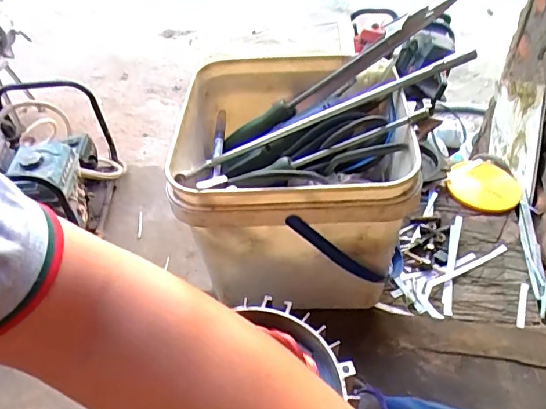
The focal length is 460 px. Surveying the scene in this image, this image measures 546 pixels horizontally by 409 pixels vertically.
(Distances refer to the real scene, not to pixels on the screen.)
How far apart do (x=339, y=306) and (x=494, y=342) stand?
0.157m

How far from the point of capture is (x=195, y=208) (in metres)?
0.358

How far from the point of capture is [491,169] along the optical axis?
605 mm

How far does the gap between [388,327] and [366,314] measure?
0.082 feet

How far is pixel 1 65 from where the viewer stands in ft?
4.689

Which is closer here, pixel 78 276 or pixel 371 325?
pixel 78 276

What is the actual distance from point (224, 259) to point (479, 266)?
30.1cm

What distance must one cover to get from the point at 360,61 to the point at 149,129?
2361 mm

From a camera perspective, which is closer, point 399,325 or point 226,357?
point 226,357

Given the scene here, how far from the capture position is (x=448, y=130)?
1792 millimetres

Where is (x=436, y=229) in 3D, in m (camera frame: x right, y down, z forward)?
(0.199, 0.031, 0.564)

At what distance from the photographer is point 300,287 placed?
1.517 ft

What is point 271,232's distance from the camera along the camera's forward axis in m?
0.386

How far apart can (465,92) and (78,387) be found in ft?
7.047

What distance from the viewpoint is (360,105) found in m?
0.421

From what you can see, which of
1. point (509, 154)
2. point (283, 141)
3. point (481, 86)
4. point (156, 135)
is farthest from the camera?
point (156, 135)

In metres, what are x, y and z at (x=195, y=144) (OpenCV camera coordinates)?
(-0.078, -0.060, 0.465)

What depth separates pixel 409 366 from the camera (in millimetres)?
456

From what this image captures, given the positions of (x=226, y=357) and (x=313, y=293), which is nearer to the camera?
(x=226, y=357)

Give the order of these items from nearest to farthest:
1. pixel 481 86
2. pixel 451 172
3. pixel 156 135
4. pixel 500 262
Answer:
pixel 500 262
pixel 451 172
pixel 481 86
pixel 156 135

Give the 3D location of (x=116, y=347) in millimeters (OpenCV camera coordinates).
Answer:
(-71, 65, 209)

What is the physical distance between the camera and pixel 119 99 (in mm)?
2391
